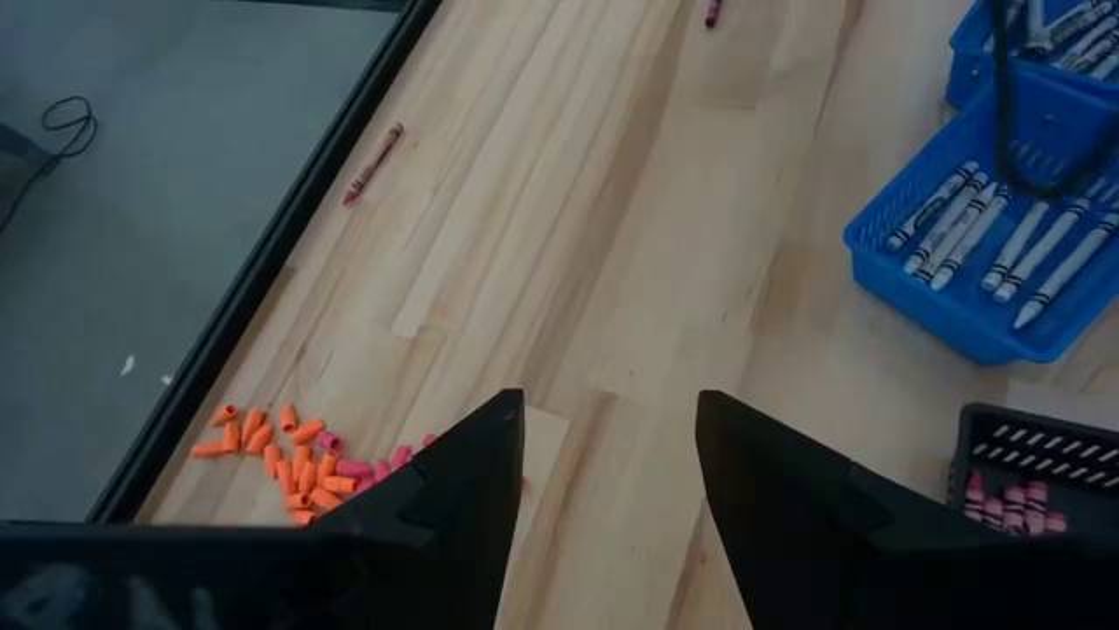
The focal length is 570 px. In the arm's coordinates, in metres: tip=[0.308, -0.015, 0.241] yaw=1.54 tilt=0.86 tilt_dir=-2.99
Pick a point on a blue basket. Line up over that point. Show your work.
Blue basket: at (1062, 119)
Spot straight below the gripper: (674, 553)
Error right in the picture ≈ 0.245 m
Error up in the picture ≈ 0.221 m
Picture right, in the arm's axes = (cos(yaw), sin(yaw)) = (cos(1.54), sin(1.54)) = (0.031, 1.000)
Picture up, in the arm's axes = (-sin(yaw), cos(yaw)) = (-1.000, 0.031)
Move = error right × picture right + error up × picture up = 0.245 × (0.031, 1.000) + 0.221 × (-1.000, 0.031) = (-0.213, 0.252) m
Goal = tip + move = (0.308, -0.015) + (-0.213, 0.252) = (0.095, 0.237) m
Distance to move = √((-0.213)² + 0.252²) = 0.330 m
Already lined up (within 0.02 m)? 0.330 ≥ 0.02, so no
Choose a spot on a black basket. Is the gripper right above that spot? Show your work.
Black basket: at (1016, 445)
Spot straight below the gripper: (674, 553)
Error right in the picture ≈ 0.171 m
Error up in the picture ≈ 0.040 m
Picture right, in the arm's axes = (cos(yaw), sin(yaw)) = (cos(1.54), sin(1.54)) = (0.031, 1.000)
Picture up, in the arm's axes = (-sin(yaw), cos(yaw)) = (-1.000, 0.031)
Move = error right × picture right + error up × picture up = 0.171 × (0.031, 1.000) + 0.040 × (-1.000, 0.031) = (-0.035, 0.172) m
Goal = tip + move = (0.308, -0.015) + (-0.035, 0.172) = (0.273, 0.157) m
Distance to move = √((-0.035)² + 0.172²) = 0.176 m
Lined up (within 0.02 m)? 0.176 ≥ 0.02, so no
